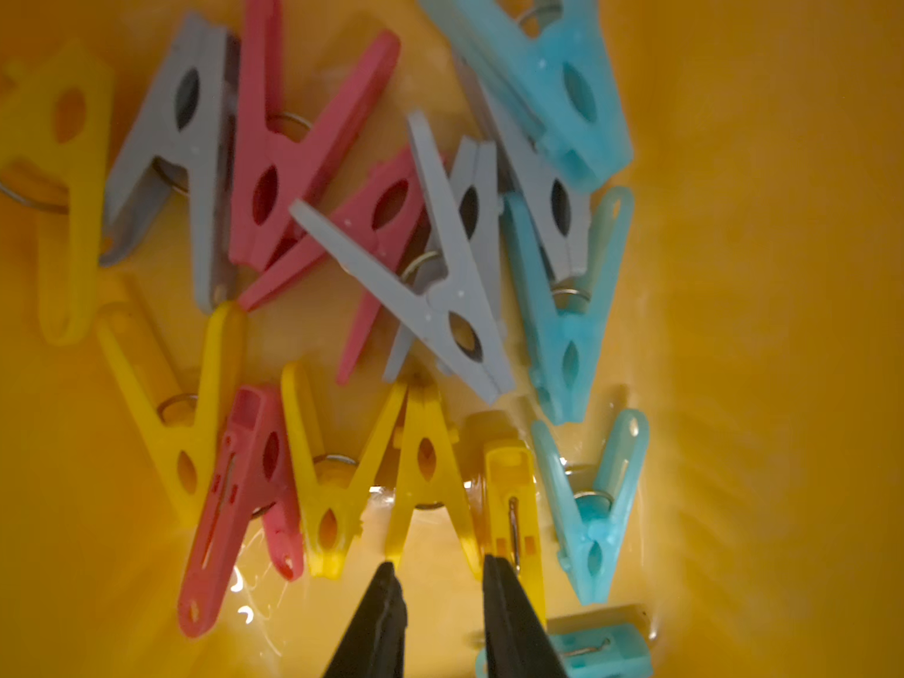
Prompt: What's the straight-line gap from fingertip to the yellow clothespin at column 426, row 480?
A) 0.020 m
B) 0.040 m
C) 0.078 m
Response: A)

